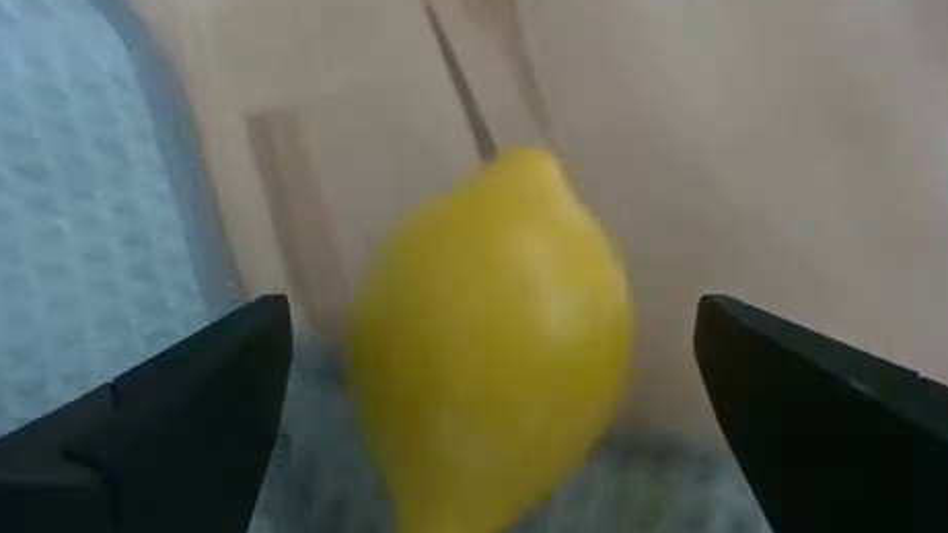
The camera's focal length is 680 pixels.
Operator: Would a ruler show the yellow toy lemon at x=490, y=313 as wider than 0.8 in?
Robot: yep
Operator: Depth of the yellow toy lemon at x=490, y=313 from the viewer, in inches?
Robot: 3.6 in
